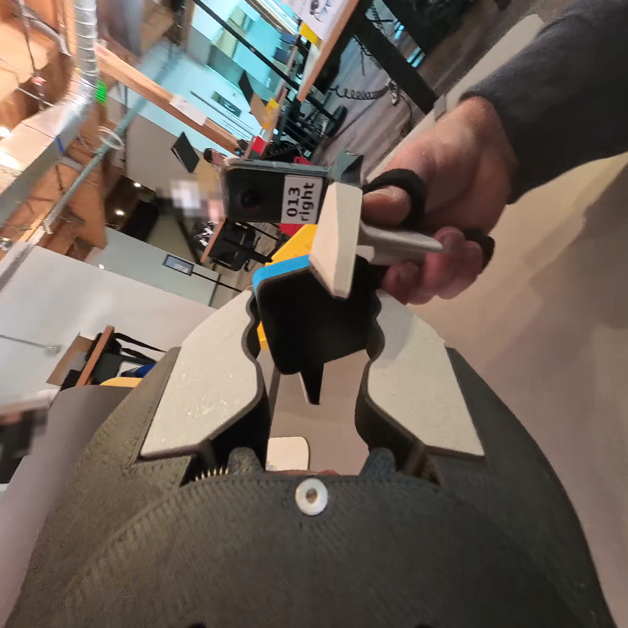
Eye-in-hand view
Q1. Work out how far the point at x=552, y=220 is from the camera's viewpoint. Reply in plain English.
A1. That's 235 millimeters.

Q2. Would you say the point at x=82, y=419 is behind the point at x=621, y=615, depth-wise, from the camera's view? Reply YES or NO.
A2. YES

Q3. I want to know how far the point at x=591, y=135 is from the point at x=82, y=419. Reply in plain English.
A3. I'd say 657 millimeters.

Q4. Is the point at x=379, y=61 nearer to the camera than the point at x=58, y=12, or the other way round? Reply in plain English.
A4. The point at x=379, y=61.

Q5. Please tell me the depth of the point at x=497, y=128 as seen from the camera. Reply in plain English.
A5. The camera is 160 millimeters from the point at x=497, y=128.

